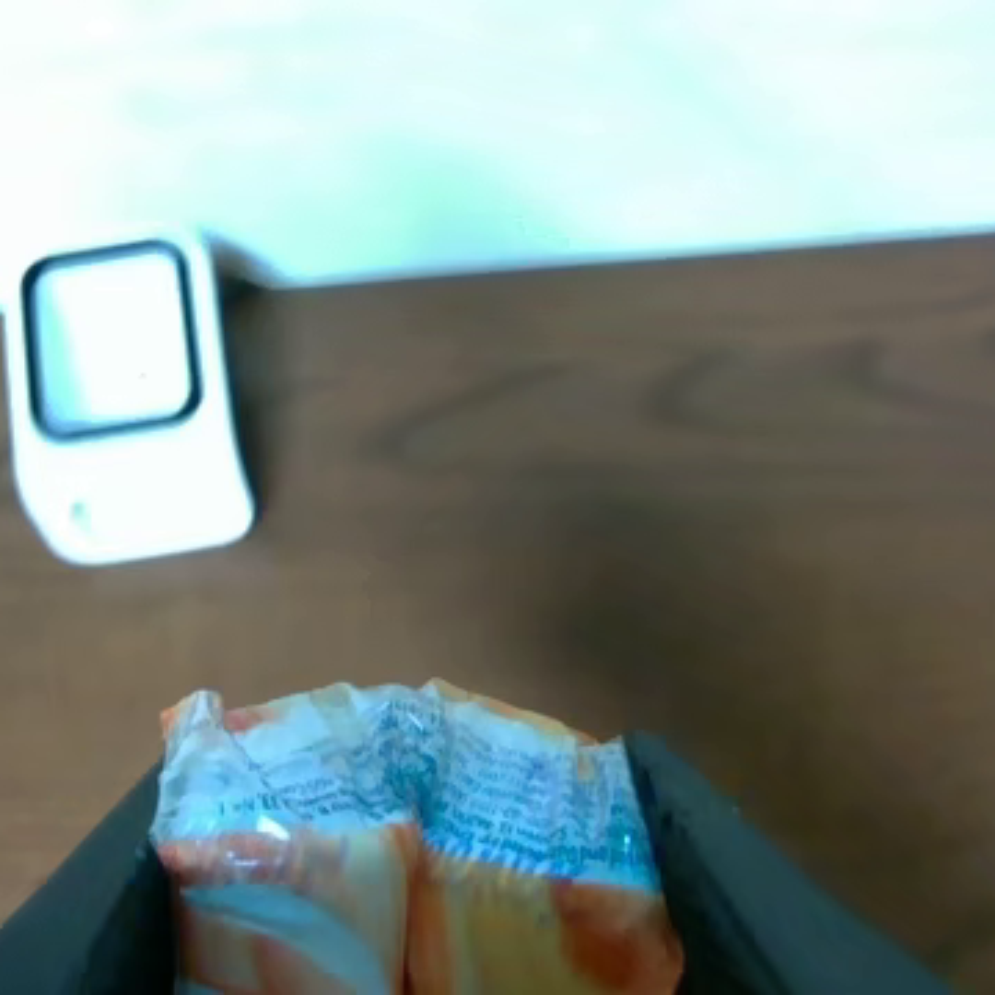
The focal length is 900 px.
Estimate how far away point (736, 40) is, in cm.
36.6
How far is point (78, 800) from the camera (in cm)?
35.3
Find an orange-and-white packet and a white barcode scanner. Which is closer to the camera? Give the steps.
Orange-and-white packet: at (404, 844), depth ≈ 7.3 cm
White barcode scanner: at (120, 413), depth ≈ 36.2 cm
Depths: 7.3 < 36.2
Closer: orange-and-white packet
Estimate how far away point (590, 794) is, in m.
0.08
